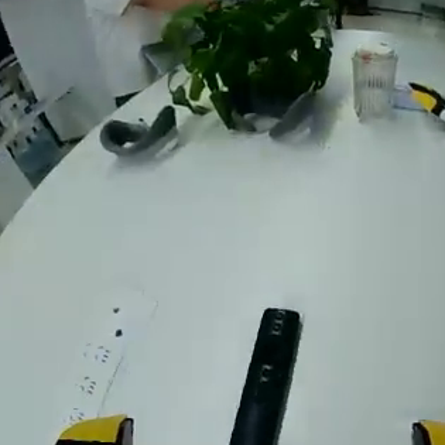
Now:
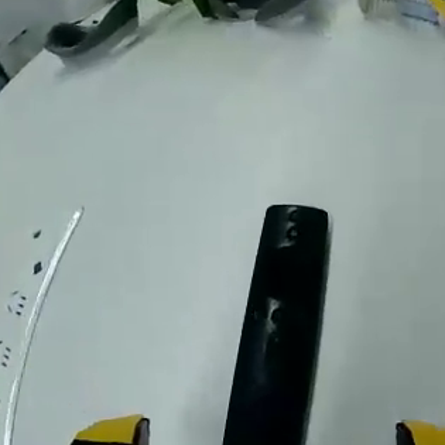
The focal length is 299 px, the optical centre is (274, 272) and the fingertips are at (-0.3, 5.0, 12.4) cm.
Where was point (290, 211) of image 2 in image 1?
[277, 313]
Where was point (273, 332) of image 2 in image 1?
[262, 382]
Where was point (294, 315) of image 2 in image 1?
[275, 374]
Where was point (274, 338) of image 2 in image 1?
[263, 385]
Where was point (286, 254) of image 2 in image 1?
[273, 339]
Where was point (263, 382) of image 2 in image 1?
[255, 409]
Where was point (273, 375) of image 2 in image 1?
[260, 407]
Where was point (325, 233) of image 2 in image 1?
[297, 328]
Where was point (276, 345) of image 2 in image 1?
[263, 390]
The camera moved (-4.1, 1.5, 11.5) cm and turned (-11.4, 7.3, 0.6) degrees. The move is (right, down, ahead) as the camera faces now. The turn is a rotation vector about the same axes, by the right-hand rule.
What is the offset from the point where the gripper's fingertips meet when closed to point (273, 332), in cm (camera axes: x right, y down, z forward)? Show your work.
Match in image 1: (262, 382)
Lens distortion: small
Corrected for the turn = (262, 382) rotated by (11.4, -7.3, -0.6) degrees = (226, 319)
Shift in x = 226 - 273 = -47 px
Pixels from centre = 226 - 274 = -48 px
Depth = (focal length * move right - pixels from centre * move ahead) / shift = (299 * (-4.1) - (-48) * 11.5) / (-47) = (-1225.9 - (-552)) / (-47) = -673.9 / (-47) = 14.3 cm
Right of the camera = (x - centre x) * depth / focal length = (273 - 274) * 14.3 / 299 = 0.0 cm
Down from the camera = (y - centre y) * depth / focal length = (332 - 272) * 14.3 / 299 = 2.9 cm
From the fingertips = (right, down, depth) - fingertips = (0.0, 2.9, 14.3) - (-0.3, 5.0, 12.4) = (0.3, -2.1, 1.9) cm
Would the fingertips close on that exact spot? no
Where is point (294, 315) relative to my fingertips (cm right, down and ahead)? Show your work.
Match in image 1: (275, 374)
Lens distortion: small
Corrected for the turn = (275, 374) rotated by (11.4, -7.3, -0.6) degrees = (238, 312)
Shift in x = 238 - 294 = -56 px
Pixels from centre = 238 - 274 = -36 px
Depth = (focal length * move right - pixels from centre * move ahead) / shift = (299 * (-4.1) - (-36) * 11.5) / (-56) = (-1225.9 - (-414)) / (-56) = -811.9 / (-56) = 14.5 cm
Right of the camera = (x - centre x) * depth / focal length = (294 - 274) * 14.5 / 299 = 1.0 cm
Down from the camera = (y - centre y) * depth / focal length = (315 - 272) * 14.5 / 299 = 2.1 cm
From the fingertips = (right, down, depth) - fingertips = (1.0, 2.1, 14.5) - (-0.3, 5.0, 12.4) = (1.3, -2.9, 2.1) cm
Would the fingertips close on that exact spot? no
